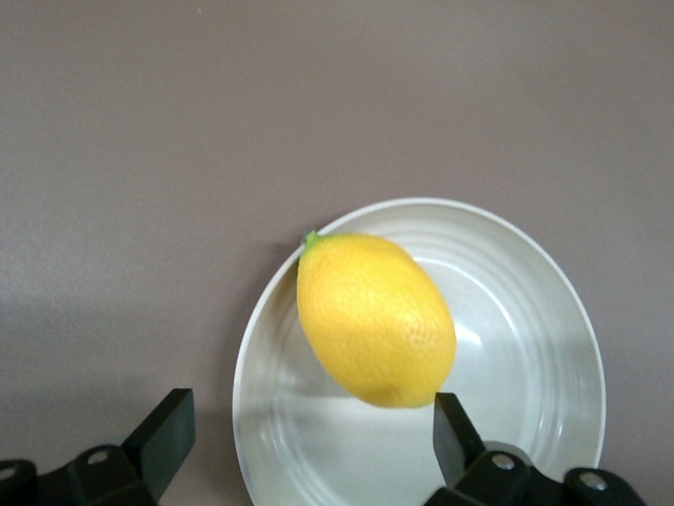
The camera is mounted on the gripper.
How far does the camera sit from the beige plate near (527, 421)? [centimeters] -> 22 cm
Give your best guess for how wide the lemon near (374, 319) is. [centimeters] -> 6 cm
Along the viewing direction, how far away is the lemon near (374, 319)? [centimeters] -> 15 cm
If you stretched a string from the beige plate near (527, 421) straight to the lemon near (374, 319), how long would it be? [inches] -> 5 in
